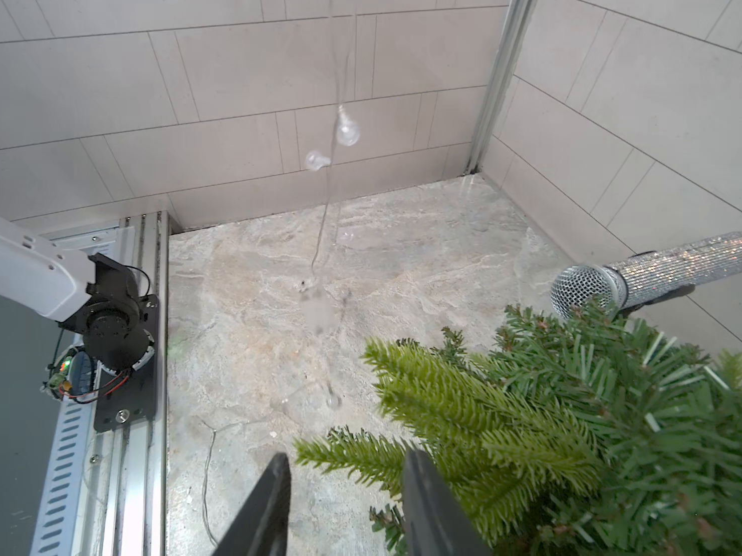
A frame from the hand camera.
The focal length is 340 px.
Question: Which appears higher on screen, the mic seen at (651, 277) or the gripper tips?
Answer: The mic seen at (651, 277) is higher in the photo.

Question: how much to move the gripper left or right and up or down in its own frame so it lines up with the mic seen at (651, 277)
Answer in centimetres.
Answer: The gripper should go 25.4 centimetres to the right and 4.1 centimetres down.

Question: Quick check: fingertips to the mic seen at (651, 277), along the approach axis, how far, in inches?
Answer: Looks like 7.6 inches.

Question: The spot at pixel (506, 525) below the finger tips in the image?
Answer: Yes.

